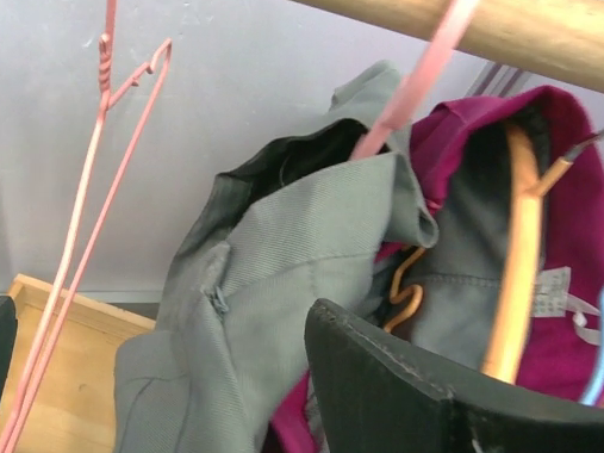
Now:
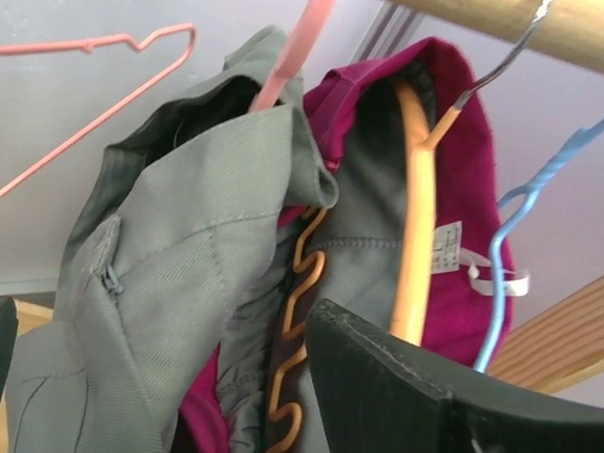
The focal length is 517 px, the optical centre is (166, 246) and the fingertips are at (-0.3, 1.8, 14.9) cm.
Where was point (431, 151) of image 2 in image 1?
[539, 199]
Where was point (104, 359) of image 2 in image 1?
[207, 368]
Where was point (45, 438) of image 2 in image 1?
[150, 433]
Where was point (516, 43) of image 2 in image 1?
out of view
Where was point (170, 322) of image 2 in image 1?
[269, 342]
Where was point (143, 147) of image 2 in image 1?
[251, 175]
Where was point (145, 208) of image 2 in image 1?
[253, 239]
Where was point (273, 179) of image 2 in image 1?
[373, 220]
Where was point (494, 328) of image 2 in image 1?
[598, 377]
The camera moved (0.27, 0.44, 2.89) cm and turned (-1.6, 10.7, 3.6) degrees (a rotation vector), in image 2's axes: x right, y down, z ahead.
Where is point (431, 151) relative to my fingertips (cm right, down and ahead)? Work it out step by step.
Same point in image 1: (539, 199)
Lens distortion: small
Corrected for the turn = (539, 199) rotated by (1.6, -10.7, -3.6) degrees = (406, 172)
Shift in x = 406 − 431 = -25 px
Pixels from centre = 406 − 166 = 240 px
Depth = (focal length × move right − pixels from centre × move ahead) ÷ shift = (517 × 0.27 − 240 × 2.89) ÷ (-25) = (139.59 − 693.6) ÷ (-25) = -554.01 ÷ (-25) = 22.2 cm
Right of the camera = (x − centre x) × depth ÷ focal length = (431 − 166) × 22.2 ÷ 517 = 11.4 cm
Down from the camera = (y − centre y) × depth ÷ focal length = (151 − 246) × 22.2 ÷ 517 = -4.1 cm
From the fingertips = (right, down, depth) − fingertips = (11.4, -4.1, 22.2) − (-0.3, 1.8, 14.9) = (11.7, -5.9, 7.3) cm
If I closed now, would that point be between the fingertips? no
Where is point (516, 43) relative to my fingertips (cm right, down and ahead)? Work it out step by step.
Same point in image 1: out of view, so can't triangulate
Estimated depth ≈ 17.5 cm
Right of the camera ≈ 12.0 cm
Down from the camera ≈ -7.0 cm
From the fingertips = (right, down, depth) − fingertips = (12.0, -7.0, 17.5) − (-0.3, 1.8, 14.9) = (12.3, -8.8, 2.6) cm
If I closed now, would that point be between the fingertips? no
